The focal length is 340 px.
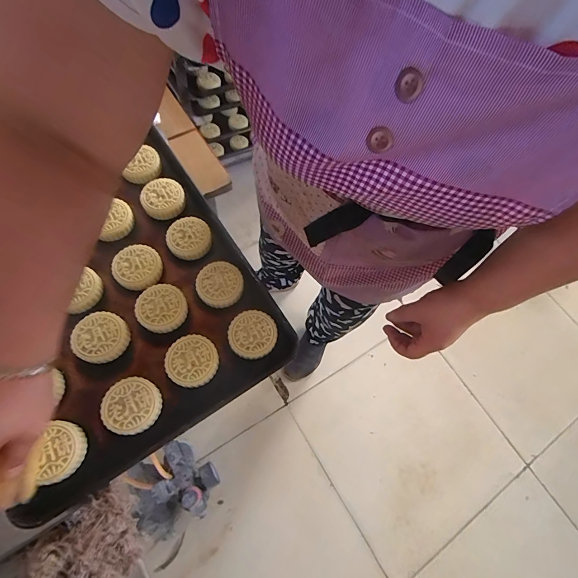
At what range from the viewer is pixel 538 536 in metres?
1.062

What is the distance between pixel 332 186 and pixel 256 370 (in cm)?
29.9

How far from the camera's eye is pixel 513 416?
119.8cm

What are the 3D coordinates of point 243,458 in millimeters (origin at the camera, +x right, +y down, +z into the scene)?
(-141, 531, 1053)

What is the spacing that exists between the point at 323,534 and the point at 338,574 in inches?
4.01

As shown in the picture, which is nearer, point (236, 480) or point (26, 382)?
point (26, 382)

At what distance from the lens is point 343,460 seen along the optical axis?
1093 mm

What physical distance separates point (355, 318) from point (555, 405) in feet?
3.185

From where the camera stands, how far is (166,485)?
68.2 centimetres

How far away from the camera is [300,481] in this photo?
1.057 meters

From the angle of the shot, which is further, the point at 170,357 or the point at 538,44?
the point at 170,357

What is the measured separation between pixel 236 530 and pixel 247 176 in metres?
1.285

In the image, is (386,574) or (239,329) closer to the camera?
(239,329)

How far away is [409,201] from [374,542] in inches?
44.23

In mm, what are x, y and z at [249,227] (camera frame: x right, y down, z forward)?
(-167, -264, 1437)

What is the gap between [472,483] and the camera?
3.564 ft

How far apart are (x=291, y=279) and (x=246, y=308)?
0.626 meters

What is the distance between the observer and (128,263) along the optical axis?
520 millimetres

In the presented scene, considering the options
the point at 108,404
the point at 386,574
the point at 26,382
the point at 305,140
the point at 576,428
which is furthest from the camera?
the point at 576,428

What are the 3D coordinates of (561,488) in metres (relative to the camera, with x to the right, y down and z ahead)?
(0.922, 0.674, 1.134)

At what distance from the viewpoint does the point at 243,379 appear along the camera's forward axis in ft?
1.557

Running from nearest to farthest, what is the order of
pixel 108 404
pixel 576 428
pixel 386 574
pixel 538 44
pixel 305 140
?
pixel 538 44
pixel 305 140
pixel 108 404
pixel 386 574
pixel 576 428

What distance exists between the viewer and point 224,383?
47.6 cm
